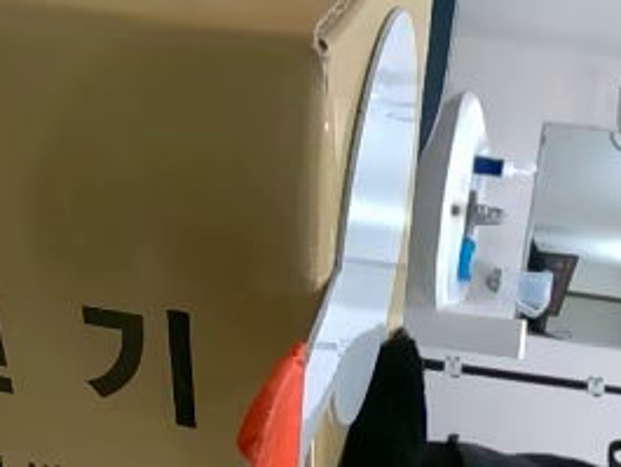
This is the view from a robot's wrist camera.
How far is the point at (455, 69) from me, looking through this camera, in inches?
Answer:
approx. 102.6 inches
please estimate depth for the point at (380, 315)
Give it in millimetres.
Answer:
approx. 171 millimetres
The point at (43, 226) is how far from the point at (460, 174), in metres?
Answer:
approx. 2.235 metres
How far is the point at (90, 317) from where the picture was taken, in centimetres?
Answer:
approx. 12.9 centimetres
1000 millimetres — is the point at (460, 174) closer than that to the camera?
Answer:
nope
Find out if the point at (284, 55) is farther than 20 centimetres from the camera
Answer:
nope
